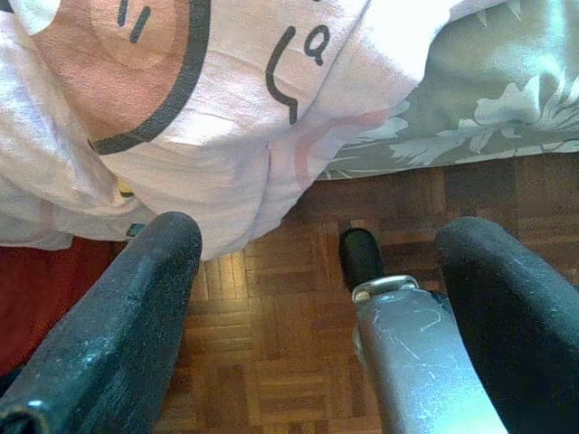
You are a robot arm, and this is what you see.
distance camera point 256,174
Approximately 255mm.
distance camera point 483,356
Approximately 79mm.
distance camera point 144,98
Approximately 189mm.
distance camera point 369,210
Approximately 673mm.
